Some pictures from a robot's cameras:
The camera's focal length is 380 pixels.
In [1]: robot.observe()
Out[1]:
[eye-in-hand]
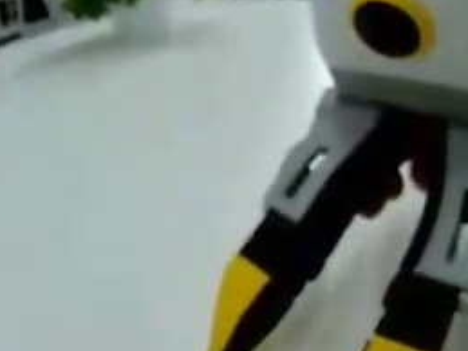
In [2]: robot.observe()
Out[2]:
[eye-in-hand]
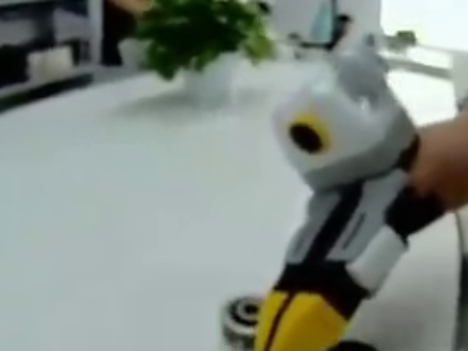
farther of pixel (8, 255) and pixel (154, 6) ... pixel (154, 6)
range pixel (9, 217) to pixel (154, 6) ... 0.687 m
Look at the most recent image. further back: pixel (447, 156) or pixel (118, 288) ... pixel (118, 288)
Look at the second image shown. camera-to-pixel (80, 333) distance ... 0.256 m
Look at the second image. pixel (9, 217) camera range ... 0.423 m
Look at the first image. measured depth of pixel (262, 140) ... 0.334 m
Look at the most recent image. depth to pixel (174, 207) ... 0.446 m
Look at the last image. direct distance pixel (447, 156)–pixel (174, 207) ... 0.308 m
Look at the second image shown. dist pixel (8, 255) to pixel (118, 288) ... 0.147 m
